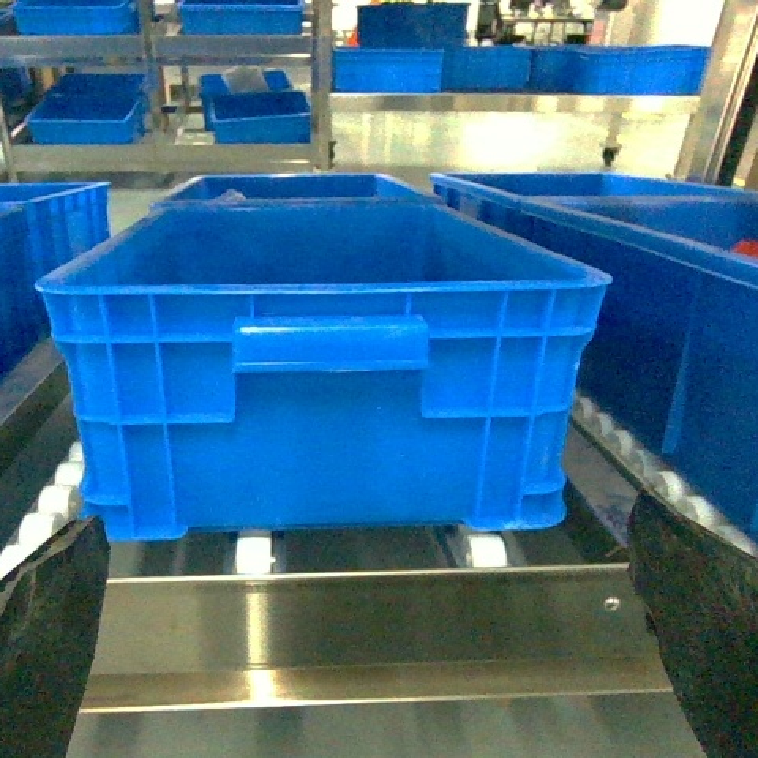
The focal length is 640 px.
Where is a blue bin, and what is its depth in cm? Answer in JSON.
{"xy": [367, 370], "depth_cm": 33.5}
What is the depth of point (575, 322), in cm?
34.9
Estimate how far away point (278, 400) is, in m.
0.357
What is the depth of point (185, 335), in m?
0.337
